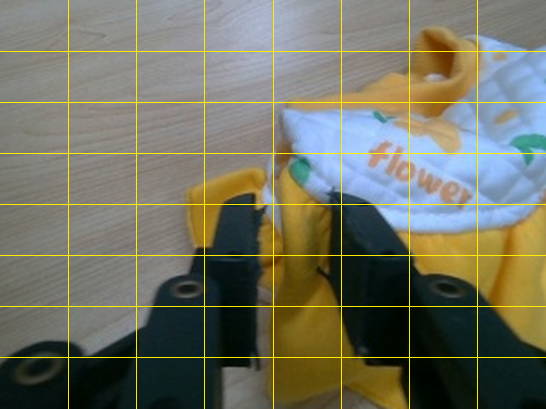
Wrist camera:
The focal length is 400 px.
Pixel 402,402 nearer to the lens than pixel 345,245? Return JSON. {"value": false}
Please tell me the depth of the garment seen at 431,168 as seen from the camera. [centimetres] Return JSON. {"value_cm": 10.3}
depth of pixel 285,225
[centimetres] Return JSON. {"value_cm": 10.8}
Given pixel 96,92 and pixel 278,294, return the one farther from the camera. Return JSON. {"value": "pixel 96,92"}
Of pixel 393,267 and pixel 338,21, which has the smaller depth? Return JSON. {"value": "pixel 393,267"}
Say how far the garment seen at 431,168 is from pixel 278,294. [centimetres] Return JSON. {"value_cm": 5.1}
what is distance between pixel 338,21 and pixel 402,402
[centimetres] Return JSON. {"value_cm": 21.1}
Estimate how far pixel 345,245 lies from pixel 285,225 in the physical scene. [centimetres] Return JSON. {"value_cm": 2.4}
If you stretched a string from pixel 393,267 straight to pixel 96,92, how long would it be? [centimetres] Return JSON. {"value_cm": 17.6}
